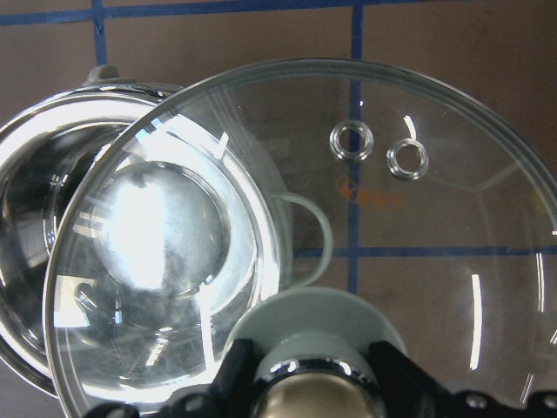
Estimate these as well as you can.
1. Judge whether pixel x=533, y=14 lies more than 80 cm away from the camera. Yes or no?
No
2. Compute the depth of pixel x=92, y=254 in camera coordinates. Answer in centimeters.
20.2 cm
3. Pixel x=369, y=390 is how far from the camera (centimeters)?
12.4 cm
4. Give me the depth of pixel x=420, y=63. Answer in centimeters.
37.2 cm
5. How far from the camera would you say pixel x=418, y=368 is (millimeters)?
128 mm
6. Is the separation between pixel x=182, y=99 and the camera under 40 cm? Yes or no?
Yes
